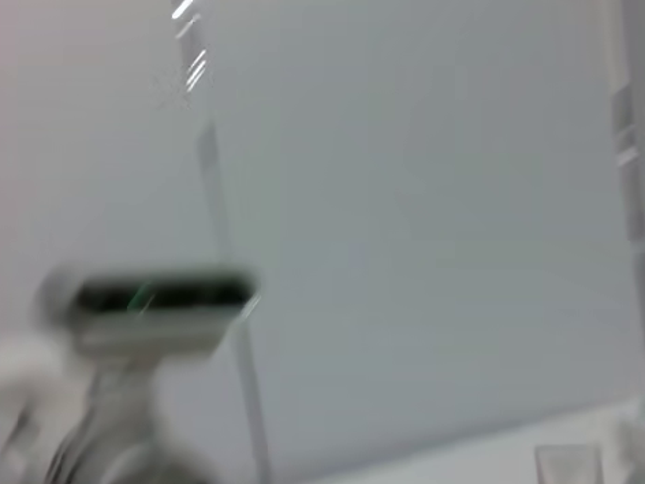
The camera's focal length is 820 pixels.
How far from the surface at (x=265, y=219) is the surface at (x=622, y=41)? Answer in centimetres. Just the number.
39.1
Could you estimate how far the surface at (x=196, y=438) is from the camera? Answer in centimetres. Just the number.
80.3
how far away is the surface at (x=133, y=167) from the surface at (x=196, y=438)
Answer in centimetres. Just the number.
26.2
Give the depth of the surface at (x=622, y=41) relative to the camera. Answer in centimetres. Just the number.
79.8
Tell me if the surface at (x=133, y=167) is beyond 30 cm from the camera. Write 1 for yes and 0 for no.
1
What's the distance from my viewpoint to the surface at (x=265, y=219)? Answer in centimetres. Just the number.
78.5
